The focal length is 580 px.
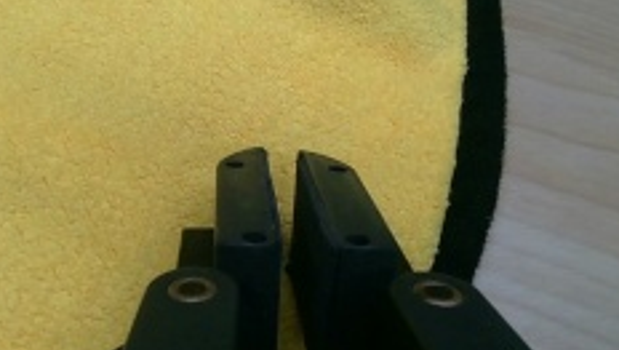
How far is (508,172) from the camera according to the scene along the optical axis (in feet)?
0.45

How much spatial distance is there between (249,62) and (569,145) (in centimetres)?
7.9

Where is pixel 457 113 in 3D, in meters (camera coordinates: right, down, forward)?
(0.032, -0.014, 0.134)

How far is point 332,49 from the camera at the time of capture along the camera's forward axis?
0.13 metres

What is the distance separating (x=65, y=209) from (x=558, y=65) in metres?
0.12

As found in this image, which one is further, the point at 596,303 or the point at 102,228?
the point at 596,303

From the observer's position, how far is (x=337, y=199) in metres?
0.09

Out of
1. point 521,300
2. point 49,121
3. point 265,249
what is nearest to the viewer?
point 265,249

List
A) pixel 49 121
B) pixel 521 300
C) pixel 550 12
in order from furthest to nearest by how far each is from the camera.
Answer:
pixel 550 12
pixel 521 300
pixel 49 121

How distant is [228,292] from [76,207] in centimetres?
4.0

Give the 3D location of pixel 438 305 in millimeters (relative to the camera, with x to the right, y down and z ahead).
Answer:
(15, 15, 70)

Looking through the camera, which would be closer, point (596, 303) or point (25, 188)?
point (25, 188)

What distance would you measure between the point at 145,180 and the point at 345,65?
52 millimetres

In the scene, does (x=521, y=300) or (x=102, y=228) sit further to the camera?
(x=521, y=300)

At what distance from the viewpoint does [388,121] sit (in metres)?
0.12

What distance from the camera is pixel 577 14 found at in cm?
16.5

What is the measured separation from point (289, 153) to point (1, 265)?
5.5 centimetres

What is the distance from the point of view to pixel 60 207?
94mm

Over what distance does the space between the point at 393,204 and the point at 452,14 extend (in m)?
0.06

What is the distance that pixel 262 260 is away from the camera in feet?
0.25

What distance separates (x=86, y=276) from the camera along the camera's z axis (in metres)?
0.09

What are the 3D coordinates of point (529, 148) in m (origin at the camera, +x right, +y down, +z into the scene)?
(0.050, -0.006, 0.142)

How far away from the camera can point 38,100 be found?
0.10m
